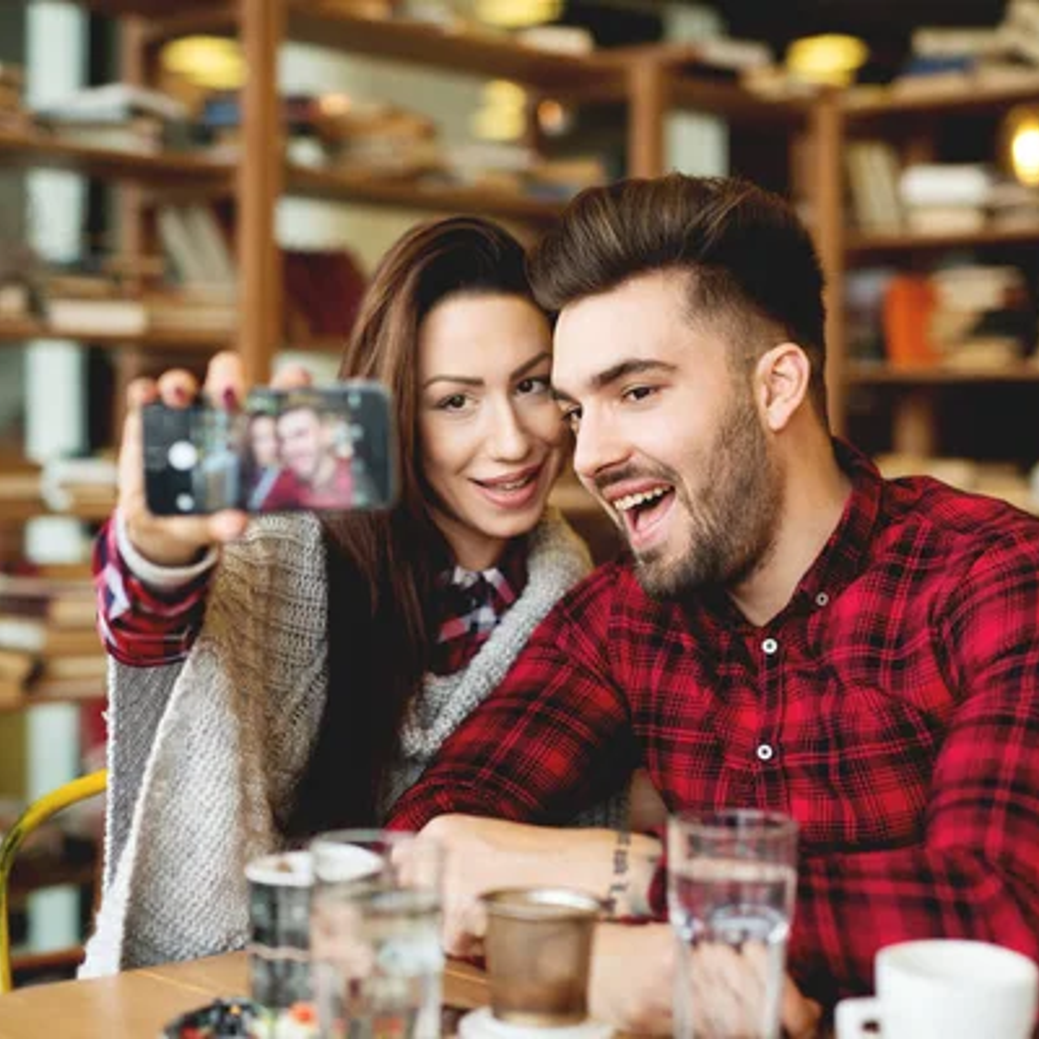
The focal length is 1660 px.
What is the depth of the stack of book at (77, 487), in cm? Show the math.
Edge pixels: (39, 487), (115, 487)
Real size ≈ 16.7 cm
Apparent size = 115 - 39 = 76 px
Depth = focal length * real size / apparent size = 1660 * 16.7 / 76 = 364.8 cm
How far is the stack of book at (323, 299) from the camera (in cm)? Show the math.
Edge pixels: (323, 248), (323, 338)
Real size ≈ 21.6 cm
Apparent size = 338 - 248 = 90 px
Depth = focal length * real size / apparent size = 1660 * 21.6 / 90 = 398.4 cm
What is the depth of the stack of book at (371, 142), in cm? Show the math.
Edge pixels: (317, 130), (440, 150)
Real size ≈ 30.1 cm
Apparent size = sqrt((440 - 317)^2 + (150 - 130)^2) = 125 px
Depth = focal length * real size / apparent size = 1660 * 30.1 / 125 = 399.7 cm
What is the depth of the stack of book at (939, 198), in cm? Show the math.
Edge pixels: (899, 194), (991, 194)
Real size ≈ 26.4 cm
Apparent size = 991 - 899 = 92 px
Depth = focal length * real size / apparent size = 1660 * 26.4 / 92 = 476.3 cm
